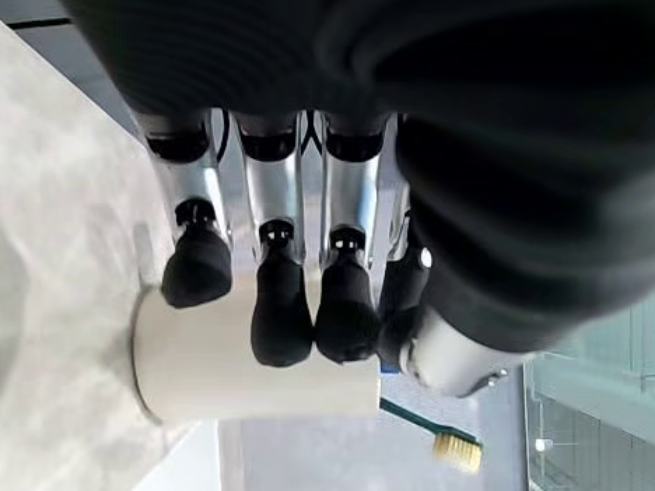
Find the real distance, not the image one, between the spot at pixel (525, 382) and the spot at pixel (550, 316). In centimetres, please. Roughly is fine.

Roughly 63 cm in a straight line.

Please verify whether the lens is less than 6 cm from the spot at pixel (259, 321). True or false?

false

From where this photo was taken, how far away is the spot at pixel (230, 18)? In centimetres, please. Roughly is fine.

Maybe 6 cm.

